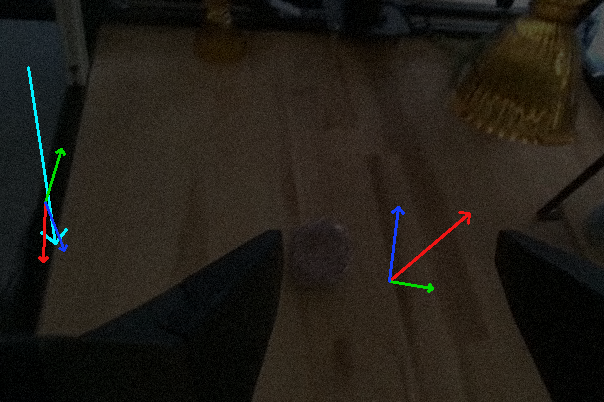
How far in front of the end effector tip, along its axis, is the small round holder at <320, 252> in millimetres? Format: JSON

{"answer_mm": 239}

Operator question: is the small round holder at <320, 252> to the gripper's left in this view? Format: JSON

{"answer": true}

